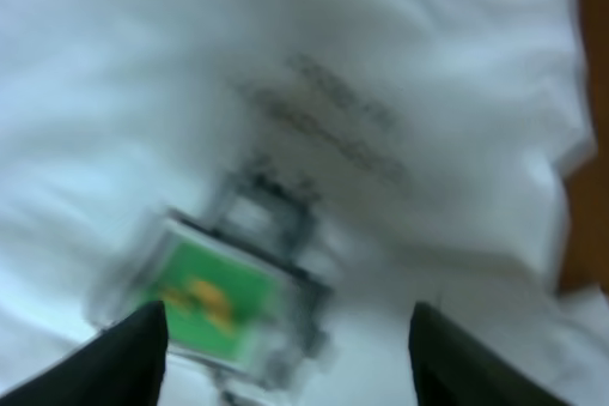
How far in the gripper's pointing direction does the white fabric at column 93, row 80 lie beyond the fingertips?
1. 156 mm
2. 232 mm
1.

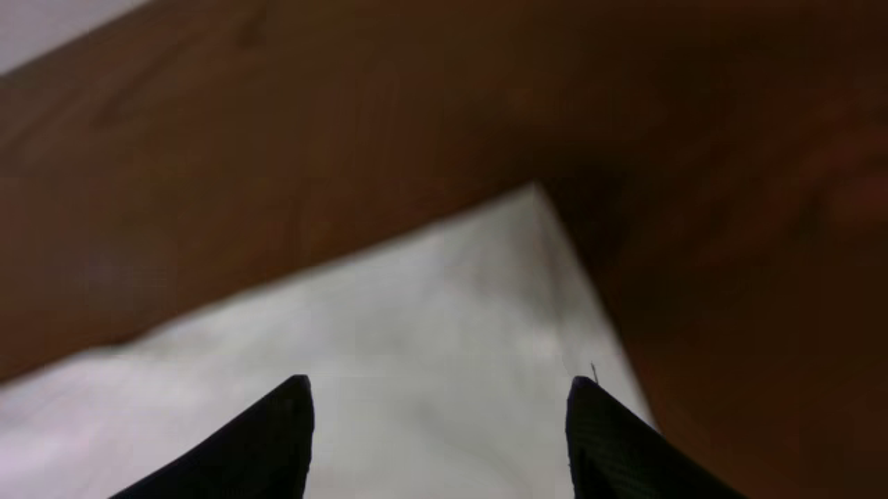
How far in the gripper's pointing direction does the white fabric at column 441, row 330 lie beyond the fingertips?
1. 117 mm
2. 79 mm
1.

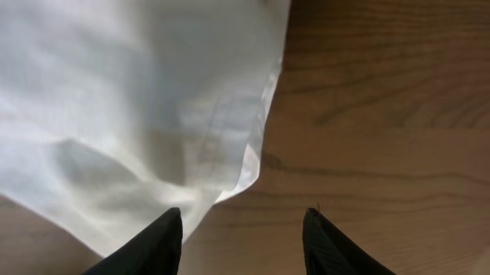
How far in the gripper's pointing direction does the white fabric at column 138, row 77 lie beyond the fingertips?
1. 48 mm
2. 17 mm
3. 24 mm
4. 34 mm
4.

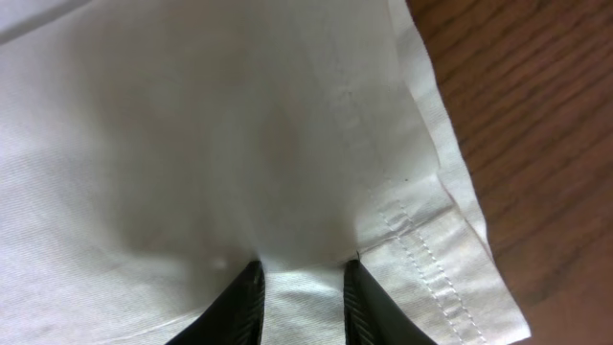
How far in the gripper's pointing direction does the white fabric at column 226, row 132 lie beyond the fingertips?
8 mm.

